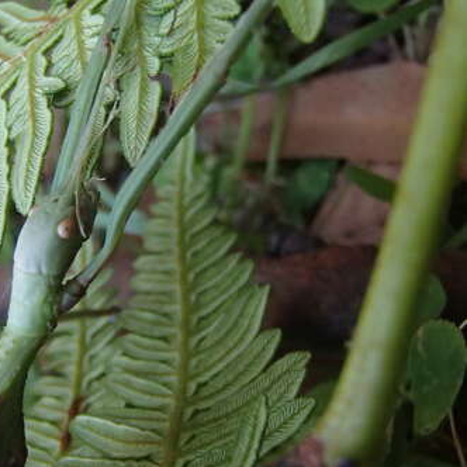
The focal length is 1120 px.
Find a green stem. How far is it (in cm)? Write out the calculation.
Pixel: (238, 152)
Edges: (225, 208), (253, 96)
Size in pixels = √((253 - 225)² + (208 - 96)²) = 115 px
Real size ≈ 1.9 cm
Depth = focal length · real size / size in pixels = 1120 · 1.9 / 115 = 18.5 cm
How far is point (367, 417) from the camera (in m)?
0.095
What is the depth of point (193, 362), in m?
0.129
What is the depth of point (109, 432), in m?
0.120
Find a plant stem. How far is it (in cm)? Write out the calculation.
Pixel: (277, 135)
Edges: (269, 189), (284, 87)
Size in pixels = √((284 - 269)² + (189 - 87)²) = 103 px
Real size ≈ 1.6 cm
Depth = focal length · real size / size in pixels = 1120 · 1.6 / 103 = 17.4 cm
